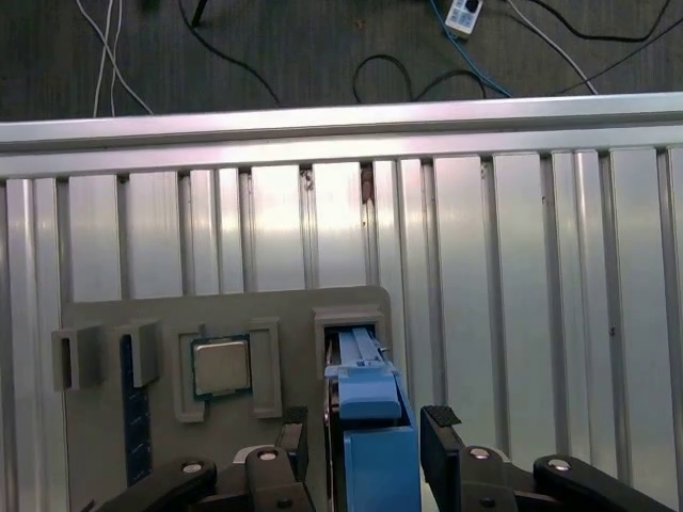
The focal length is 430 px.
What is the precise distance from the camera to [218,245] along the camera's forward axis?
0.911ft

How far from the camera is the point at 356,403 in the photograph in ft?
0.395

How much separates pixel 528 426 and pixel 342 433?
0.663 feet

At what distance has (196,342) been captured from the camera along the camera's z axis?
25.5 centimetres

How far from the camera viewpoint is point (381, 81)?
1.129 meters

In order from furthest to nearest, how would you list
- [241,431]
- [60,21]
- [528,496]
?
[60,21] > [241,431] > [528,496]

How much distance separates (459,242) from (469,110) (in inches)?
3.47

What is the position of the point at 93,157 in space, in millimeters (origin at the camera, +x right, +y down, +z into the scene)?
(-161, -68, 275)

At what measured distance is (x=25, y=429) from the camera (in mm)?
272

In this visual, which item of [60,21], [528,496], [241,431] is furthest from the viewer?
[60,21]

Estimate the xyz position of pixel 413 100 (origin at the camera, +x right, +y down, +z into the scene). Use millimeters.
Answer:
(200, -429, 1131)

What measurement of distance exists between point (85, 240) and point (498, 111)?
0.935 feet

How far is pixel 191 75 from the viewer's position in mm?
1121

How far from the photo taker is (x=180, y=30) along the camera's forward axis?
3.680ft

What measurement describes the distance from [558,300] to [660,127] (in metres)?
0.134

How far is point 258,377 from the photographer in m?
0.258

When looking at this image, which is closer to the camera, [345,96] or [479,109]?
[479,109]

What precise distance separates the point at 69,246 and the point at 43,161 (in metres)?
0.058

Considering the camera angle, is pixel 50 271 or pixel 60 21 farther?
pixel 60 21

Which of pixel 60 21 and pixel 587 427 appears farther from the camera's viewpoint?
pixel 60 21

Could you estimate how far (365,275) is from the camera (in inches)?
10.91

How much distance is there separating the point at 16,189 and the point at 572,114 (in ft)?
1.213

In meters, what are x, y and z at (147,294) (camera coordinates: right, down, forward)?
(-0.124, 0.022, 0.274)
